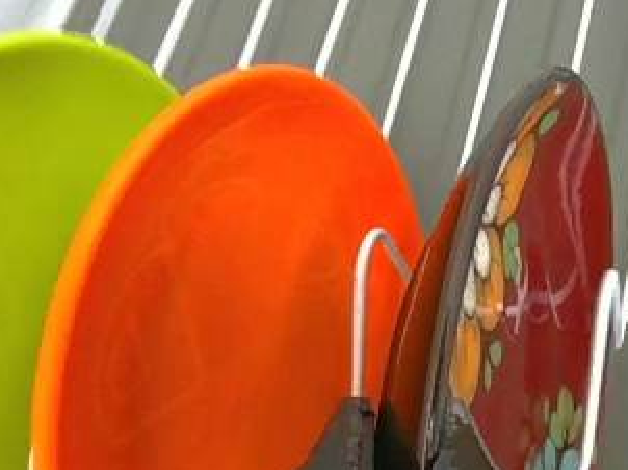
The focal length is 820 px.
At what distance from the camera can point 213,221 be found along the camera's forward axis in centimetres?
18.1

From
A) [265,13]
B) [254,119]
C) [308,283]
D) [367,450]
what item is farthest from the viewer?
[265,13]

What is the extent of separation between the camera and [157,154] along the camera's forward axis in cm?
16.1

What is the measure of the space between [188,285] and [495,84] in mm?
175

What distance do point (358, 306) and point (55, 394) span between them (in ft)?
0.32

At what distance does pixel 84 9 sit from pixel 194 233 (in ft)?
0.74

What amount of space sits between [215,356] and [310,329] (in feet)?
0.11

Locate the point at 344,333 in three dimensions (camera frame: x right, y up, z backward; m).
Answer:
(0.008, -0.027, -0.219)

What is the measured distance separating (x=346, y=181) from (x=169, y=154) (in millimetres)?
64

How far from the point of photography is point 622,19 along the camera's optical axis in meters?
0.31

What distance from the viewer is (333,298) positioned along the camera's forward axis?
21.6 centimetres

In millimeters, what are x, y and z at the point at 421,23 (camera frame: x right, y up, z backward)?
(43, 82, -325)

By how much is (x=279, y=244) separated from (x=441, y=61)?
14.7 cm

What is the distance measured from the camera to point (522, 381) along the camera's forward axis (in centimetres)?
16.5

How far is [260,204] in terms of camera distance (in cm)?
19.3

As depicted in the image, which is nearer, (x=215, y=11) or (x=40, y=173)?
(x=40, y=173)

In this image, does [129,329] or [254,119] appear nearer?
[129,329]

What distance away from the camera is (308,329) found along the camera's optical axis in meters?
0.21

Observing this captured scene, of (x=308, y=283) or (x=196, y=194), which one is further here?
(x=308, y=283)

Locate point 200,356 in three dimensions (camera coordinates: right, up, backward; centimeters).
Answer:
(-2.4, -2.7, -17.8)

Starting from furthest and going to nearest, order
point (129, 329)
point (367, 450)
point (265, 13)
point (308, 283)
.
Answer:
point (265, 13)
point (308, 283)
point (129, 329)
point (367, 450)

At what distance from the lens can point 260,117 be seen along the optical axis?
0.19 meters

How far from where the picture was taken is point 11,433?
188 millimetres
